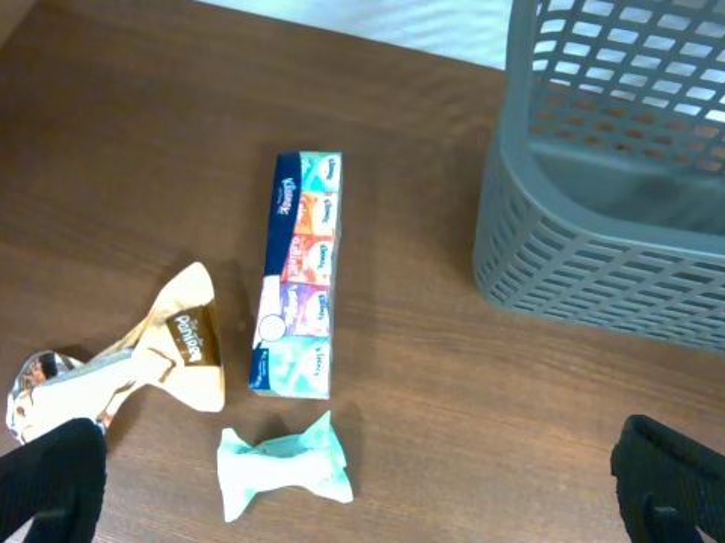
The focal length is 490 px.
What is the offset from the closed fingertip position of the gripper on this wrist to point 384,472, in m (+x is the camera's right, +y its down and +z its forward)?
(0.019, 0.165, 0.386)

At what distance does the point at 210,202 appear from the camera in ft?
1.93

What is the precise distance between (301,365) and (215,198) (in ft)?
0.81

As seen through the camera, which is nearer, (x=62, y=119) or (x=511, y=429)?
(x=511, y=429)

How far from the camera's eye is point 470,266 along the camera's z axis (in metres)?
0.57

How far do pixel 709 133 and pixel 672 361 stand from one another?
26.8 centimetres

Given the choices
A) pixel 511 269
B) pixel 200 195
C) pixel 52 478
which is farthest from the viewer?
pixel 200 195

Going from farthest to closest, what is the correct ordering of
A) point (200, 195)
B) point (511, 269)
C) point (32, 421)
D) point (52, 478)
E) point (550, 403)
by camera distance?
point (200, 195), point (550, 403), point (32, 421), point (511, 269), point (52, 478)

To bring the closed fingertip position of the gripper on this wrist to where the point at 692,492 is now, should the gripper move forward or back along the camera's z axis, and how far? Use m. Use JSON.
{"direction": "back", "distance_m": 0.024}

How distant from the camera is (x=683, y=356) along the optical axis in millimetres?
537

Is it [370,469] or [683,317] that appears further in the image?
[370,469]

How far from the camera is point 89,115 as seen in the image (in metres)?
0.63

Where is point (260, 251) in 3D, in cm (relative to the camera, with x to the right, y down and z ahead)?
(-11.6, -2.3, 56.8)

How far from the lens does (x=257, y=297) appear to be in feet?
1.79

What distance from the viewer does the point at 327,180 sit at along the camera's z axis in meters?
0.54

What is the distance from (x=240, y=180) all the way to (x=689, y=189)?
1.819 feet

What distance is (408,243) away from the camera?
57.8 centimetres

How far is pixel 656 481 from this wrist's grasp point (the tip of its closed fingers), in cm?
4.9

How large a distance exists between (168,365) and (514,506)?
0.36m

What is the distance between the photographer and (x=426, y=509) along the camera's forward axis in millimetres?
470

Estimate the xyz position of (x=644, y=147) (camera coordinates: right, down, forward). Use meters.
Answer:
(0.340, -0.150, 0.575)

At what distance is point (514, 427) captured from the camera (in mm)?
502

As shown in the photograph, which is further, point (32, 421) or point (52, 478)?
point (32, 421)

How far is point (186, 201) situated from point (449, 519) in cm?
45.1

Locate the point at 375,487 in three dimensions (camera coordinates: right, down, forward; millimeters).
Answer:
(13, 211, 476)

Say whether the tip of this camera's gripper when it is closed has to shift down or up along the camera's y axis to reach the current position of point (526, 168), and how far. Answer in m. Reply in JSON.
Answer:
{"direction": "up", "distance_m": 0.096}

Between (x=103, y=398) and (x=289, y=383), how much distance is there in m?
0.18
